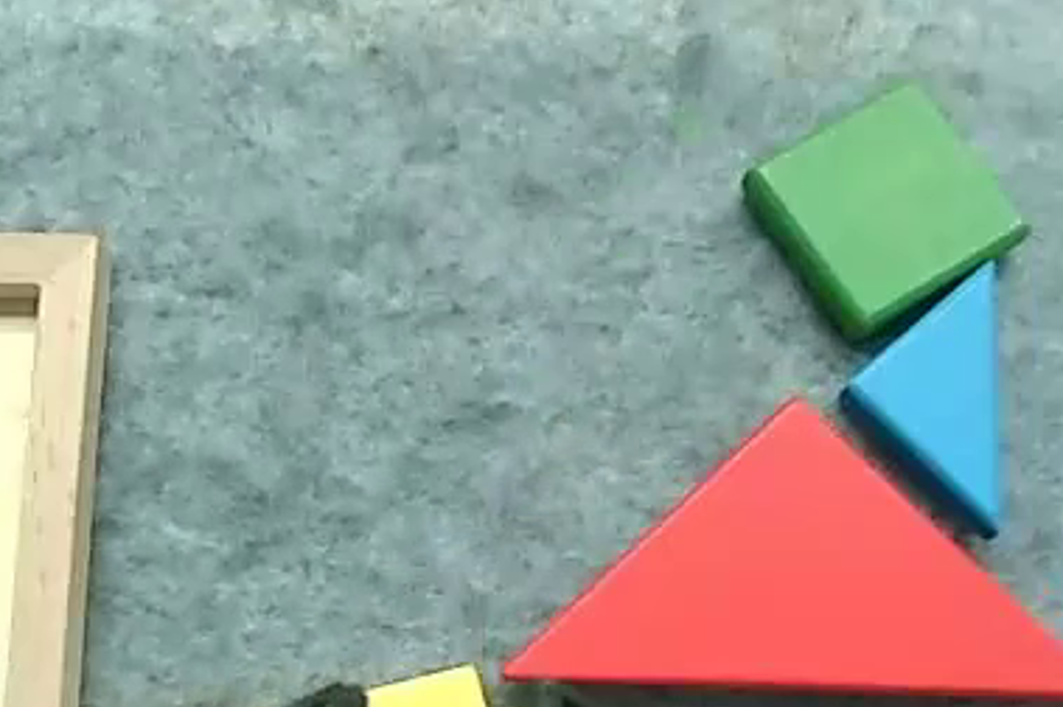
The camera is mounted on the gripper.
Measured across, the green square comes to 3.7 cm.
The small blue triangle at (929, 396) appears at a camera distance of 20.8 cm.
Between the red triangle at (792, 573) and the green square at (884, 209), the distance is 6.6 cm.
